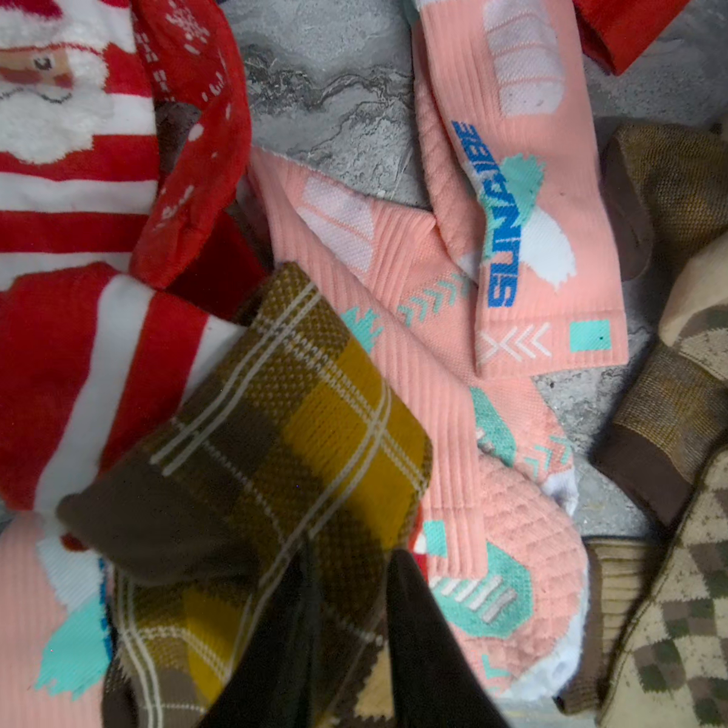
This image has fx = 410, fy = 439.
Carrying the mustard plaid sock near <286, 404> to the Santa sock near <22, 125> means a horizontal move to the left in the frame.
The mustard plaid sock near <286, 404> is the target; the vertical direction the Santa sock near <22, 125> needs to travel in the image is down.
